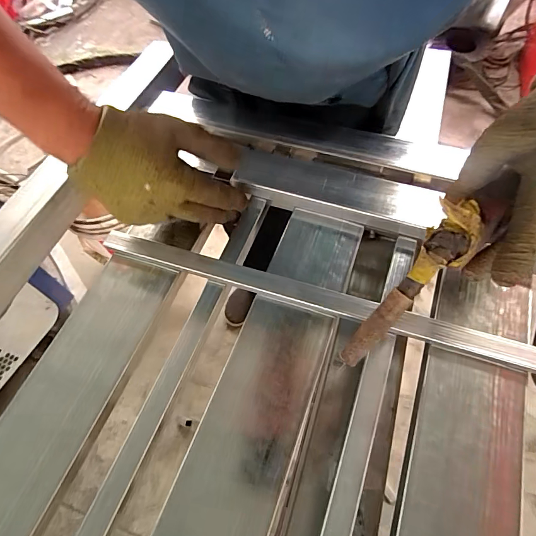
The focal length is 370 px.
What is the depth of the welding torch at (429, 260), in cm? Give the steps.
Endpoints: (465, 200), (356, 364)
Physical span ≈ 15.4 cm
Apparent span = √((465 - 356)² + (364 - 200)²) = 197 px
Depth = focal length × physical span / apparent span = 370 × 15.4 / 197 = 28.9 cm
